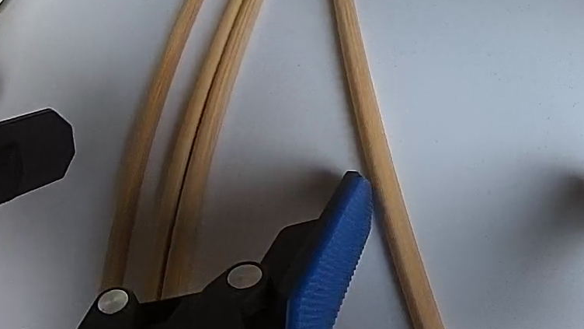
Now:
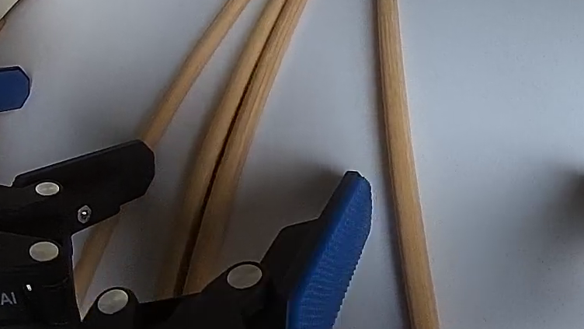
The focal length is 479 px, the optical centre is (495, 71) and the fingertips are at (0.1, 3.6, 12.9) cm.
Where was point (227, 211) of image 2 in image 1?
[197, 212]
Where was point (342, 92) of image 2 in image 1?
[308, 90]
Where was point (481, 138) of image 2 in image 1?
[459, 135]
